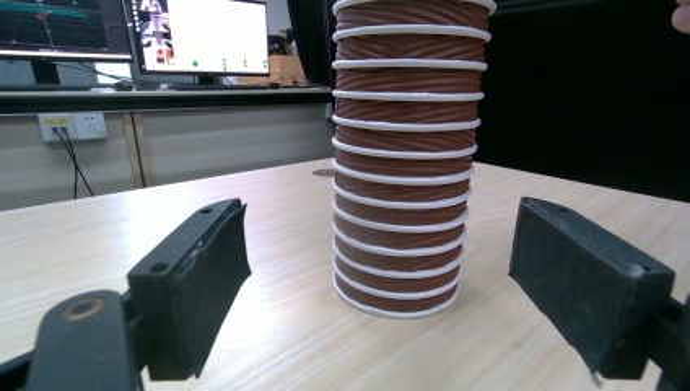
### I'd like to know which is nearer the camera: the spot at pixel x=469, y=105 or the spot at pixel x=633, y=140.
the spot at pixel x=469, y=105

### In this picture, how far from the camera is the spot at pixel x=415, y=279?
~20.5cm

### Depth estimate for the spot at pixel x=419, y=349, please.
~18.7cm

